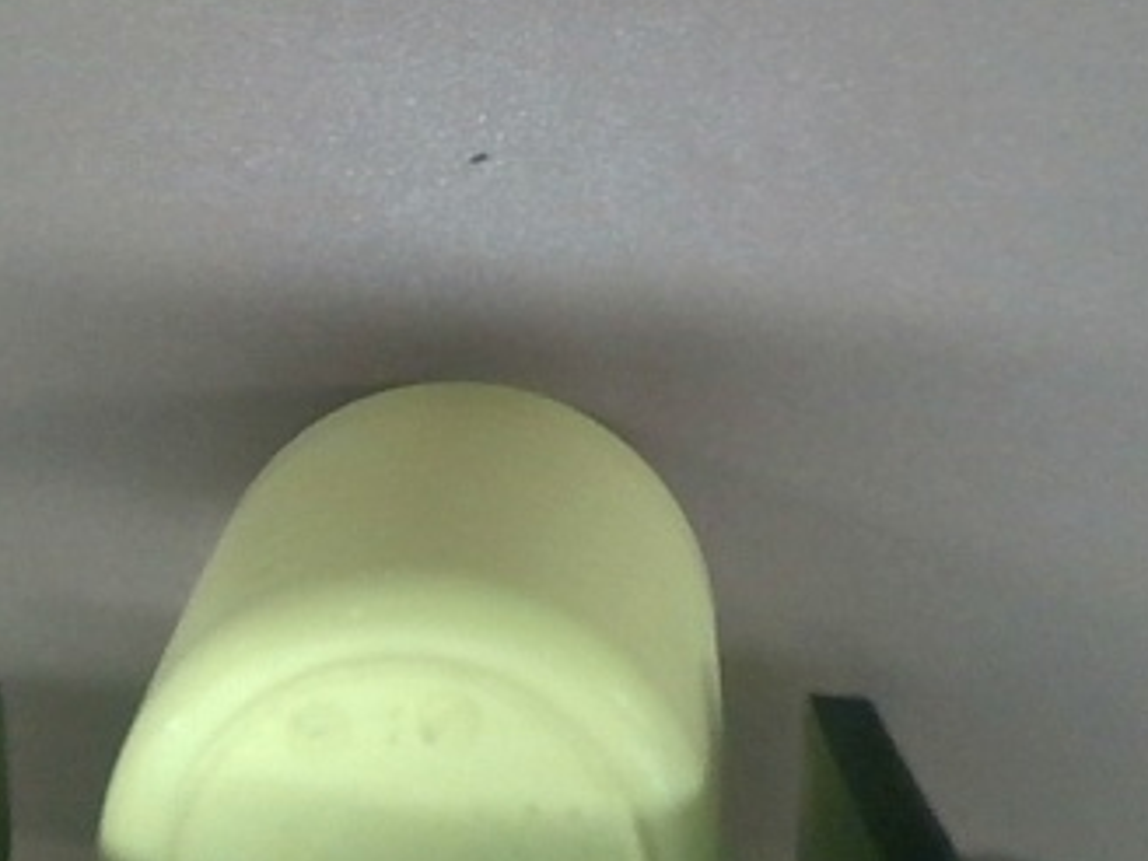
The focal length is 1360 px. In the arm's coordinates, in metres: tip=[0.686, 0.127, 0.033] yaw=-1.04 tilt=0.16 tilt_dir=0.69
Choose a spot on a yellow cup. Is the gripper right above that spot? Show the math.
Yellow cup: at (407, 827)
Spot straight below the gripper: (416, 729)
Offset right in the image ≈ 0.004 m
Offset up in the image ≈ 0.006 m, after correcting for the viewing angle (in raw pixels, the point is below the landing spot)
Image right, in the arm's axes = (cos(yaw), sin(yaw)) = (cos(-1.04), sin(-1.04)) = (0.506, -0.862)
Image up, in the arm's axes = (-sin(yaw), cos(yaw)) = (0.862, 0.506)
Move = offset right × image right + offset up × image up = 0.004 × (0.506, -0.862) + 0.006 × (0.862, 0.506) = (0.007, 0.000) m
New position = tip + move = (0.686, 0.127) + (0.007, 0.000) = (0.693, 0.127) m
Distance to move = √(0.007² + 0.000²) = 0.007 m
Lined up (within 0.02 m)? 0.007 < 0.02, so yes
